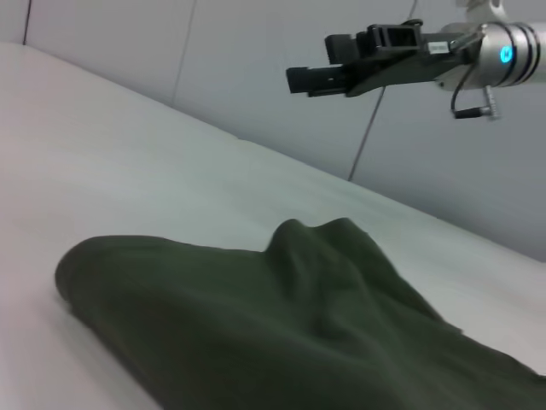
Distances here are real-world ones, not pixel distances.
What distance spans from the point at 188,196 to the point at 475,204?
0.49 meters

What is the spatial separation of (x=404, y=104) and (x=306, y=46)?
194 mm

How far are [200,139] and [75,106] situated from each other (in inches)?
7.17

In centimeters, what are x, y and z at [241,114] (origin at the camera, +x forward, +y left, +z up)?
(95.4, 4.7, 17.4)

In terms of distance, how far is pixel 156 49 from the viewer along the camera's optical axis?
3.298 ft

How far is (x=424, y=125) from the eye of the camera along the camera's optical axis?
82.7 cm

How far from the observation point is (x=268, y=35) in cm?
90.9

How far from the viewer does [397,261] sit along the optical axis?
0.55m

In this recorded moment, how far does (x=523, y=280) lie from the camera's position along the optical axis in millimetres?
623

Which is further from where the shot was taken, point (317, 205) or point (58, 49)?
point (58, 49)

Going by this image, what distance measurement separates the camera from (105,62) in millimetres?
1059

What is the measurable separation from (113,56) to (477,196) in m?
0.73

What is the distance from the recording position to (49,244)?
14.28 inches

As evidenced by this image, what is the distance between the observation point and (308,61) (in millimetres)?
886

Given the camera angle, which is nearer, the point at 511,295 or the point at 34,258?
the point at 34,258

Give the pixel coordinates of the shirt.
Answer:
(299, 334)

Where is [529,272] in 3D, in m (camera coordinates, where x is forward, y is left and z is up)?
(0.667, -0.333, -0.081)
